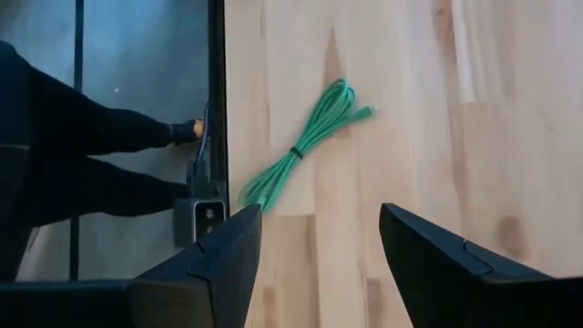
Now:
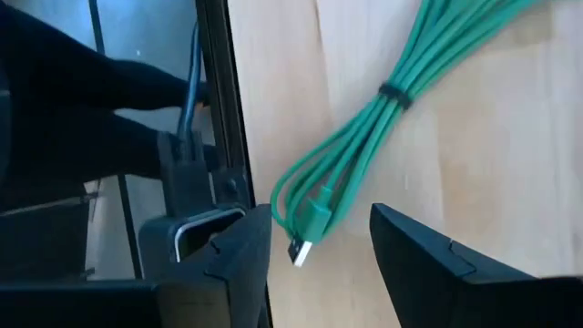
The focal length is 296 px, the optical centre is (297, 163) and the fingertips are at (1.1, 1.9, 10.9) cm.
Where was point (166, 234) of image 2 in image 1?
[189, 204]
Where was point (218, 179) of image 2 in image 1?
[212, 184]
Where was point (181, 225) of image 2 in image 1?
[196, 201]
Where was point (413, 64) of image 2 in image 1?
[304, 139]
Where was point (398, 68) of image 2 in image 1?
[298, 140]
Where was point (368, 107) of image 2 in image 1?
[285, 156]
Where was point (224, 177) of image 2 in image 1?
[214, 184]
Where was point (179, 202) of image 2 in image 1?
[195, 190]
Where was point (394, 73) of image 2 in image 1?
[297, 142]
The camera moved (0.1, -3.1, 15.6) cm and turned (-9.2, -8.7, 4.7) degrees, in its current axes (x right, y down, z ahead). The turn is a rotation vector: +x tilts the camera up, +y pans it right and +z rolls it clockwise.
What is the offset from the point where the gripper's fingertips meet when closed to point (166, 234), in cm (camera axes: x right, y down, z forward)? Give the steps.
In image 1: (189, 204)
Lens distortion: small
Corrected for the turn = (189, 204) rotated by (9.2, 8.7, -4.7) degrees = (240, 162)
Shift in x = 240 - 166 = 74 px
Pixels from centre = 240 - 297 = -57 px
Depth = (focal length * move right - pixels from centre * move ahead) / shift = (296 * 0.1 - (-57) * 15.6) / 74 = (29.6 - (-889.2)) / 74 = 918.8 / 74 = 12.4 cm
Right of the camera = (x - centre x) * depth / focal length = (166 - 297) * 12.4 / 296 = -5.5 cm
Down from the camera = (y - centre y) * depth / focal length = (234 - 163) * 12.4 / 296 = 3.0 cm
From the fingertips = (right, down, depth) - fingertips = (-5.5, 3.0, 12.4) - (1.1, 1.9, 10.9) = (-6.6, 1.1, 1.5) cm
Would the fingertips close on that exact spot? no
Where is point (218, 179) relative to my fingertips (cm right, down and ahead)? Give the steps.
In image 1: (212, 184)
Lens distortion: small
Corrected for the turn = (212, 184) rotated by (9.2, 8.7, -4.7) degrees = (259, 141)
Shift in x = 259 - 218 = 41 px
Pixels from centre = 259 - 297 = -38 px
Depth = (focal length * move right - pixels from centre * move ahead) / shift = (296 * 0.1 - (-38) * 15.6) / 41 = (29.6 - (-592.8)) / 41 = 622.4 / 41 = 15.2 cm
Right of the camera = (x - centre x) * depth / focal length = (218 - 297) * 15.2 / 296 = -4.1 cm
Down from the camera = (y - centre y) * depth / focal length = (179 - 163) * 15.2 / 296 = 0.8 cm
From the fingertips = (right, down, depth) - fingertips = (-4.1, 0.8, 15.2) - (1.1, 1.9, 10.9) = (-5.2, -1.1, 4.3) cm
Would the fingertips close on that exact spot? no
